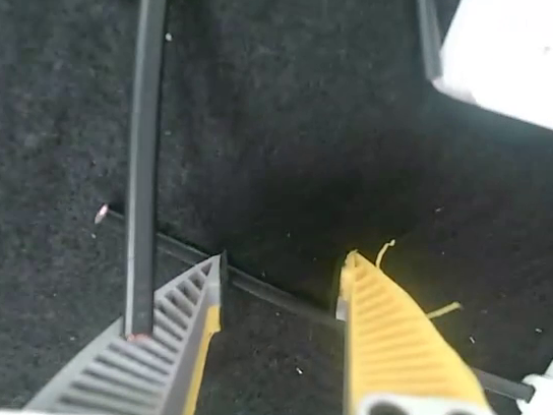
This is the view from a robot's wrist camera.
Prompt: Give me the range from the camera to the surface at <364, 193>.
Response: Approximately 110 mm.

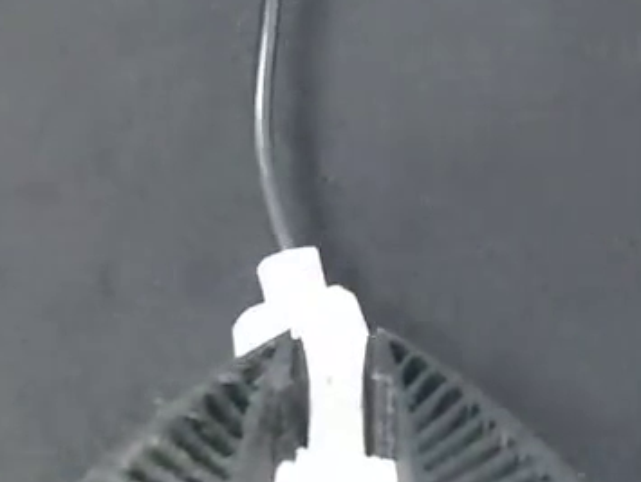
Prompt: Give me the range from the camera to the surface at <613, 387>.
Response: Approximately 152 mm.

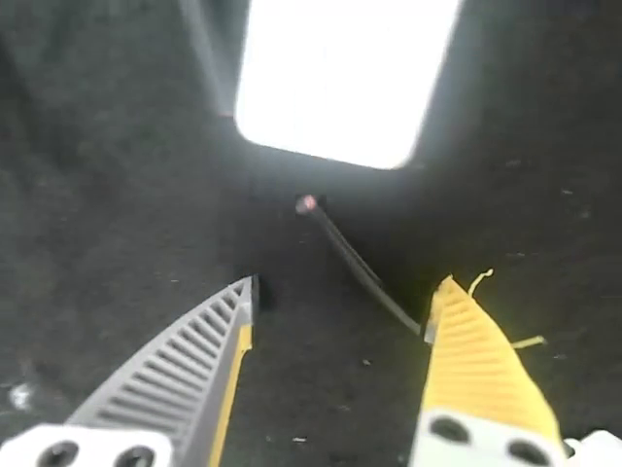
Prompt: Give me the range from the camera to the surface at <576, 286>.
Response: Approximately 118 mm.

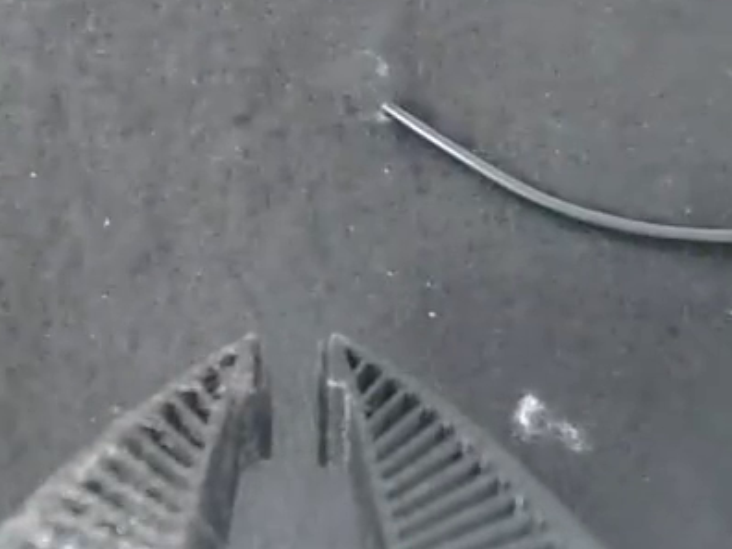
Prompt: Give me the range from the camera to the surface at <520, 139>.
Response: Approximately 158 mm.

